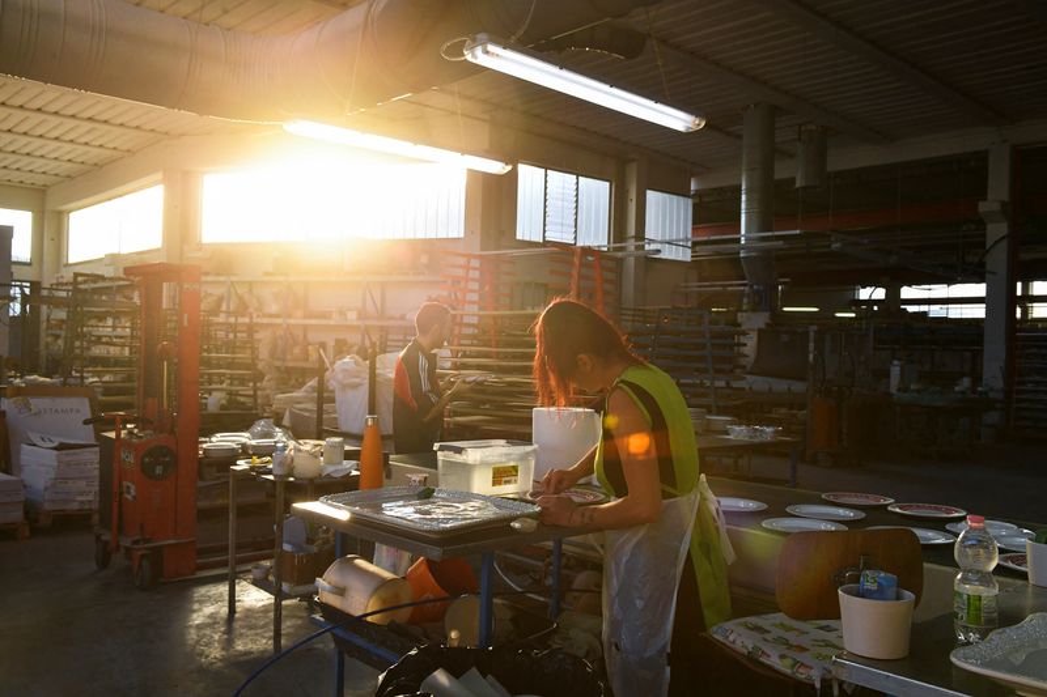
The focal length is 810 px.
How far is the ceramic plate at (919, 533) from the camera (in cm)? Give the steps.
Edge pixels: (869, 528), (955, 540)
Physical size ≈ 29.6 cm
Size in pixels = √((955 − 869)² + (540 − 528)²) = 87 px
Distance from the camera = focal length × physical size / size in pixels = 810 × 29.6 / 87 = 275.6 cm
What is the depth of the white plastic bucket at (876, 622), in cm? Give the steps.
Edge pixels: (839, 611), (914, 611)
Physical size ≈ 15.5 cm
Size in pixels = 914 − 839 = 75 px
Distance from the camera = focal length × physical size / size in pixels = 810 × 15.5 / 75 = 167.4 cm
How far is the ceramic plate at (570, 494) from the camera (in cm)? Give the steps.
Edge pixels: (527, 493), (608, 498)
Physical size ≈ 27.2 cm
Size in pixels = √((608 − 527)² + (498 − 493)²) = 81 px
Distance from the camera = focal length × physical size / size in pixels = 810 × 27.2 / 81 = 272.0 cm
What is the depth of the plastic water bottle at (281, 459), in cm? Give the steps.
Edge pixels: (281, 441), (281, 476)
Physical size ≈ 16.8 cm
Size in pixels = 476 − 441 = 35 px
Distance from the camera = focal length × physical size / size in pixels = 810 × 16.8 / 35 = 388.8 cm
